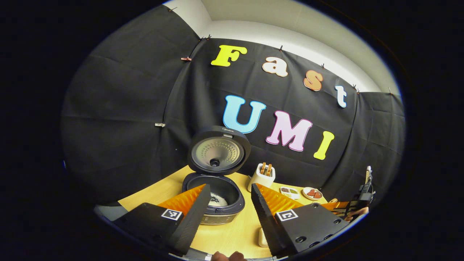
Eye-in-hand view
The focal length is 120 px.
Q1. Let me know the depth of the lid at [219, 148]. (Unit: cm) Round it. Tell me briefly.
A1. Somewhere near 42cm.

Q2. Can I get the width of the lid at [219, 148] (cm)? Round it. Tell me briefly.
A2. 22cm or so.

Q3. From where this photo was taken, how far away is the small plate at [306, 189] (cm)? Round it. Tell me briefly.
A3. Somewhere near 72cm.

